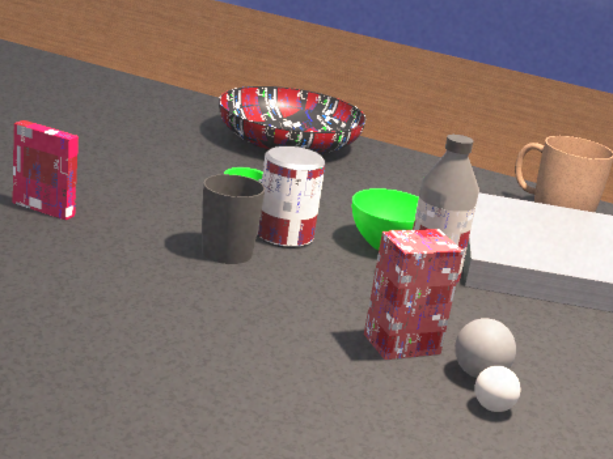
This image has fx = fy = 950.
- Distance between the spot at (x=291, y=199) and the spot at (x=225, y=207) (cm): 9.8
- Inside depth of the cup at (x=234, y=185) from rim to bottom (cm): 8.5
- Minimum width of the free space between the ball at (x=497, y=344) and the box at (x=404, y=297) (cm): 1.7
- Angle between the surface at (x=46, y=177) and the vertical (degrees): 0
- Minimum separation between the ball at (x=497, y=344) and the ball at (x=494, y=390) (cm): 0.7
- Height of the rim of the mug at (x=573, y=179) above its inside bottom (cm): 11.2
